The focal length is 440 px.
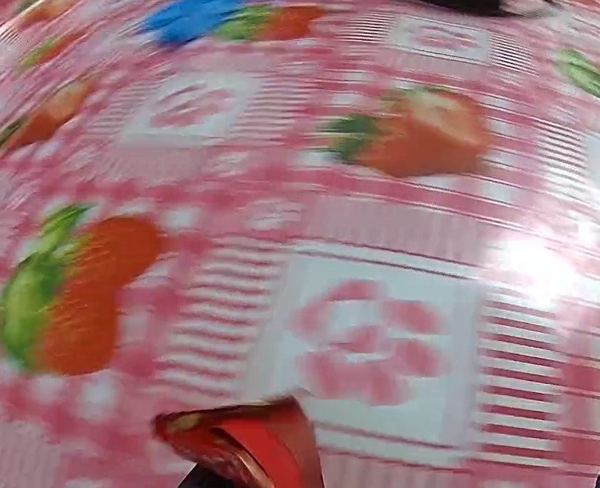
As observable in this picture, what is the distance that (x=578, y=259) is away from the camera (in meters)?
0.149

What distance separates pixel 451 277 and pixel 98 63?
313 mm

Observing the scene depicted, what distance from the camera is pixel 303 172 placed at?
0.623ft

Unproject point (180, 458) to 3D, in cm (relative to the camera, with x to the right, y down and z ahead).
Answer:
(-3.9, 6.1, 11.8)

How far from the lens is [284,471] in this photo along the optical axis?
0.090 meters

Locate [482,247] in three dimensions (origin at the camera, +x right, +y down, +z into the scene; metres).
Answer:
(0.068, 0.000, 0.156)

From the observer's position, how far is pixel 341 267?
15.5 centimetres

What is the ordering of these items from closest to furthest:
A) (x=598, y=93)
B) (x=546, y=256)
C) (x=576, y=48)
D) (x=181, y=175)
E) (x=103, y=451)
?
(x=103, y=451) < (x=546, y=256) < (x=181, y=175) < (x=598, y=93) < (x=576, y=48)

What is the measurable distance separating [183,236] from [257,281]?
4.1 cm

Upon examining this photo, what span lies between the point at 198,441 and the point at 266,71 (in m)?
0.219

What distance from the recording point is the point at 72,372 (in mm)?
141

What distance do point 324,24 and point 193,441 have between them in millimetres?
292

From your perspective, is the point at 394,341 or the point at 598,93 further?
the point at 598,93

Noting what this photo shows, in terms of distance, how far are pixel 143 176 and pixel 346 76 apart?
0.123 metres

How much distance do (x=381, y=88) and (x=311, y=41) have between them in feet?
0.261

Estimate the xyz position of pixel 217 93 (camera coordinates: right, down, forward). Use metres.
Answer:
(-0.051, -0.087, 0.243)

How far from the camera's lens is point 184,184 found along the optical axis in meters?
0.194

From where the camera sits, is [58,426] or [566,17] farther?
[566,17]

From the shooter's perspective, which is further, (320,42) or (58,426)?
(320,42)

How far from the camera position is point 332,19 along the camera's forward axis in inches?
11.93

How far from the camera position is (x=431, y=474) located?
107 millimetres

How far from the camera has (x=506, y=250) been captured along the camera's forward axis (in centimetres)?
15.4

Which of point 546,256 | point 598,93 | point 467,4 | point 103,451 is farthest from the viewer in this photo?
point 467,4
